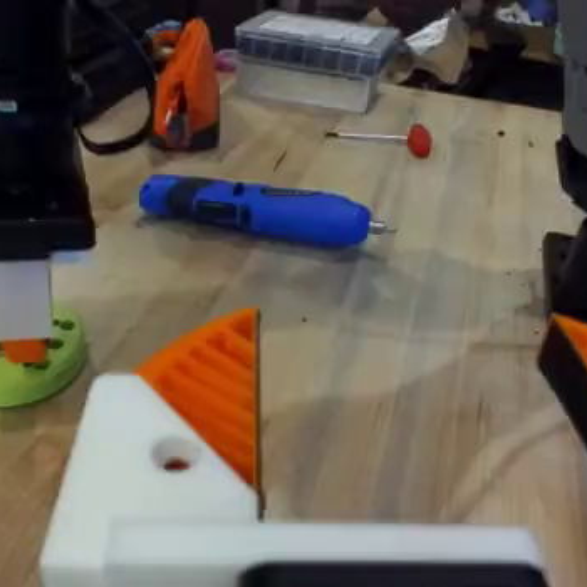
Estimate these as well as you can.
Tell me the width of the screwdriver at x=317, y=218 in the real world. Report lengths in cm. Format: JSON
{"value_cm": 4.1}
